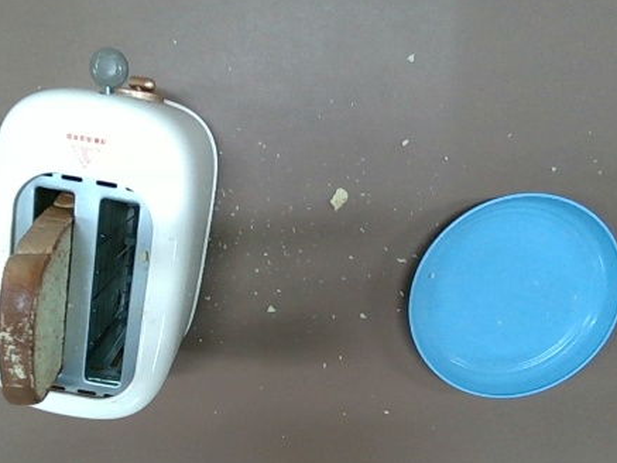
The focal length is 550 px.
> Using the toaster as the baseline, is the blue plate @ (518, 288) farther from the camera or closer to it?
Farther.
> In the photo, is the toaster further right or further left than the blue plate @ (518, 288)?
Left.
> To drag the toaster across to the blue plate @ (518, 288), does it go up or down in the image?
Down.
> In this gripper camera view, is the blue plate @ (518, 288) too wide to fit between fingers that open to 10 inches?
No.
